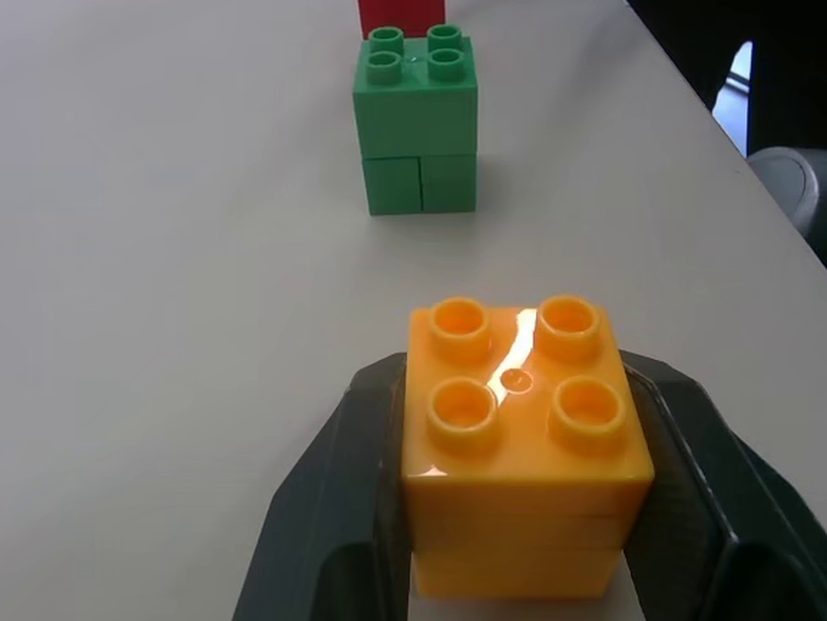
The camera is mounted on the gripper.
depth from camera for the green cube at (414, 92)
(in mm)
Answer:
Approximately 138 millimetres.
Is the breadth of the green cube at (414, 92) smaller than 62 millimetres? Yes or no?
Answer:
Yes.
